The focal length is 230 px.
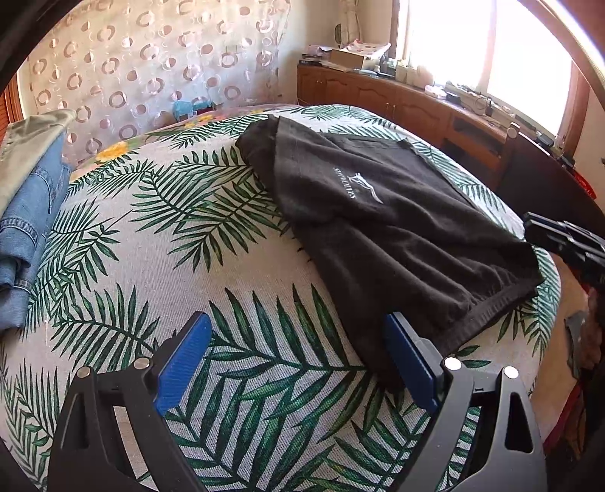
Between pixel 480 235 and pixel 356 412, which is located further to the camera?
pixel 480 235

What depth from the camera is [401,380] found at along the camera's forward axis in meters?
0.093

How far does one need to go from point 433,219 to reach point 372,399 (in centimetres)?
12.4

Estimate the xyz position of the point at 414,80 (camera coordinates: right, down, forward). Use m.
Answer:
(0.781, -1.155, 1.085)

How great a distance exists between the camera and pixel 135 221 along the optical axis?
0.523 feet

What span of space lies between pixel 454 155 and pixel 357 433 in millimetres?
1331

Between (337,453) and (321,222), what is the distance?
129 mm

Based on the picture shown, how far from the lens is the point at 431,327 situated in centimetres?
10.4

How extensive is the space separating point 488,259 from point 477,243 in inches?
0.64

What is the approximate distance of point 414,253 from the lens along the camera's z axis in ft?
0.427

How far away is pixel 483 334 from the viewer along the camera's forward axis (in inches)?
4.24

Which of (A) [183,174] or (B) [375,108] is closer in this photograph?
(A) [183,174]

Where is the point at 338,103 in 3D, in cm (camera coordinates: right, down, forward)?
(31.2, -111.5, 144.9)

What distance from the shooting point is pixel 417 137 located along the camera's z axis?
11.39 inches

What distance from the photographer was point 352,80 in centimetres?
124.3

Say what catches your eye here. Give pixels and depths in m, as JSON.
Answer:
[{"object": "bed", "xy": [189, 246], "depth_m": 0.145}]

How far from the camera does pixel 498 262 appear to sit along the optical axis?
0.132 meters
